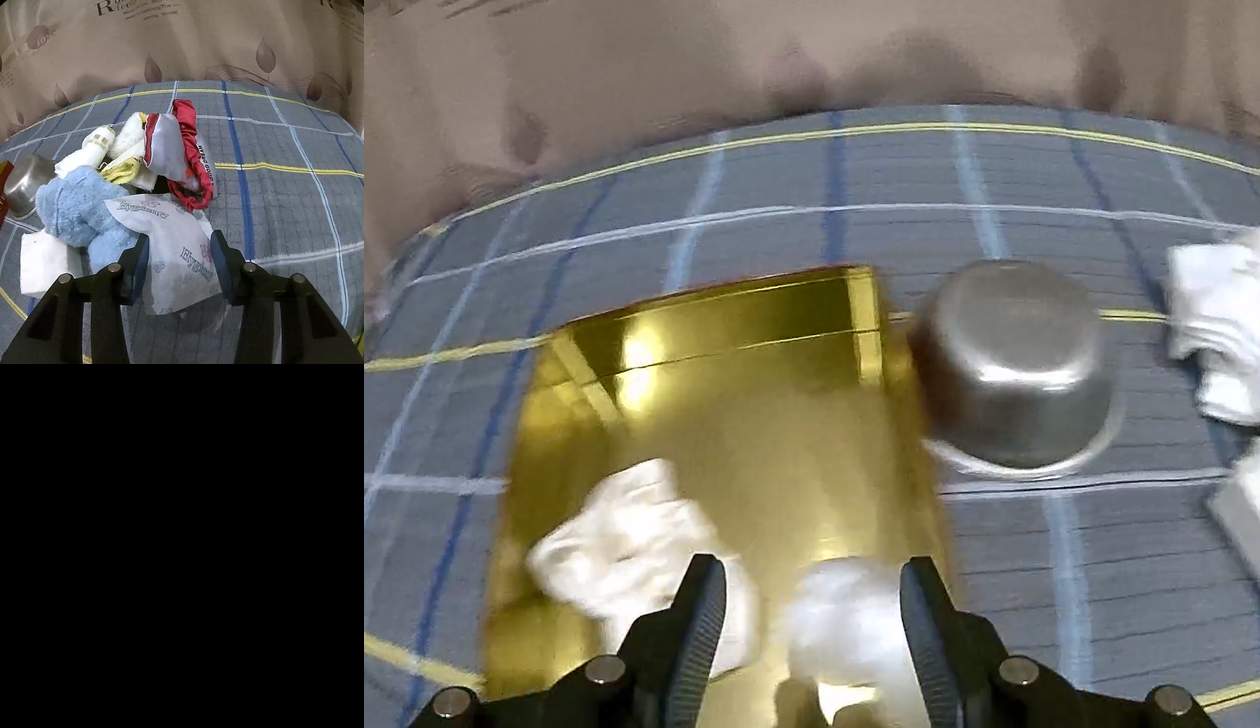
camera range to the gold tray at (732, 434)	256 mm.
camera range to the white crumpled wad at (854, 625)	160 mm.
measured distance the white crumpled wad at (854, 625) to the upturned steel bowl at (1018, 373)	125 mm.
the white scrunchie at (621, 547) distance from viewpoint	198 mm.
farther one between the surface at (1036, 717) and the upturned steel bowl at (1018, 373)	The upturned steel bowl at (1018, 373).
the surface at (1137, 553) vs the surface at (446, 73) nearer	The surface at (1137, 553).
